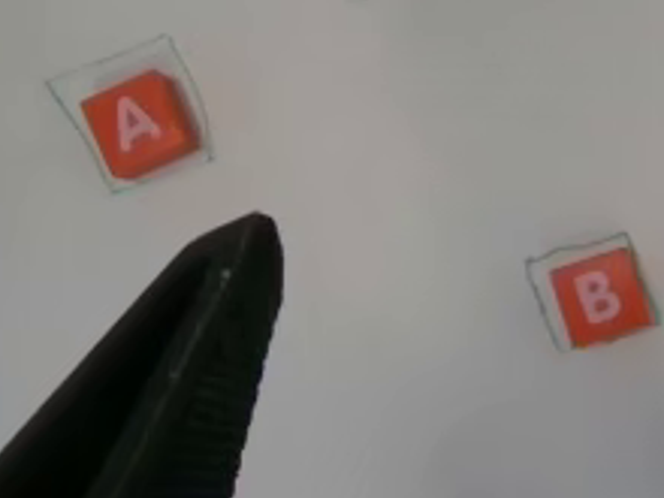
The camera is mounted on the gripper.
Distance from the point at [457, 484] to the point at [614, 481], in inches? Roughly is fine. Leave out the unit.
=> 2
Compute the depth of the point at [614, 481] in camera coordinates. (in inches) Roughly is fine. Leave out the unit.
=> 14
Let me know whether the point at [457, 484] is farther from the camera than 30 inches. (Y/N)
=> N
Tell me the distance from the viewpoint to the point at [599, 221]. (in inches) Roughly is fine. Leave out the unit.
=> 14
